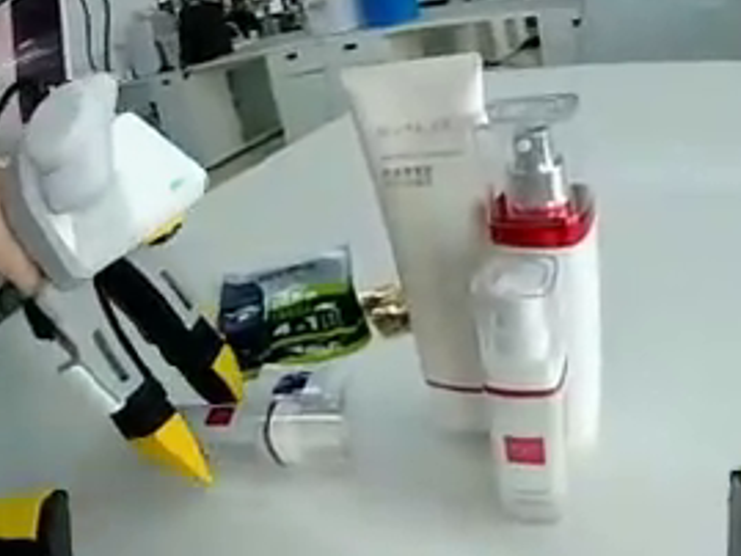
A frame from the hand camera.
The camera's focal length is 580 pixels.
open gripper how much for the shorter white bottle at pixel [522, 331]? 2.8 centimetres
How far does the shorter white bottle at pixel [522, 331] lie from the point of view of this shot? 18.5 centimetres
